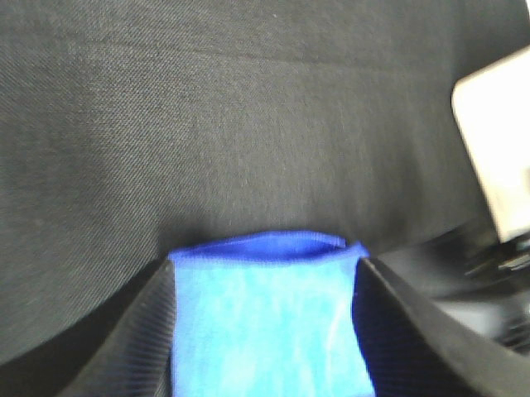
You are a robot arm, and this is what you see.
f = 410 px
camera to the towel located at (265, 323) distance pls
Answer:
11.5 inches
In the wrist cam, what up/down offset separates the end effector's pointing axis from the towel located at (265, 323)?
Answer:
5.0 inches down
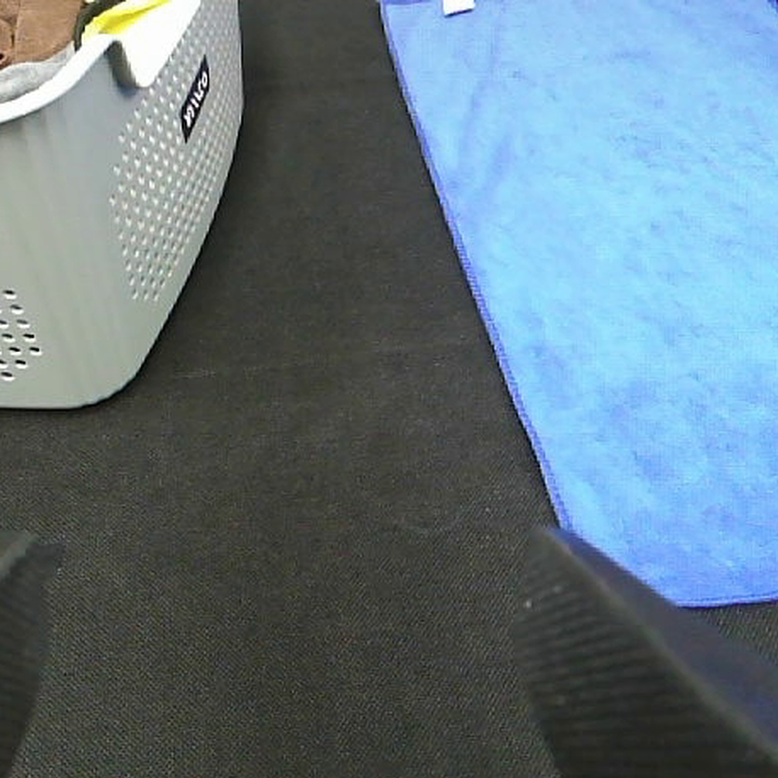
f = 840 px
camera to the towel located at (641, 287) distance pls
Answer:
19.7 inches
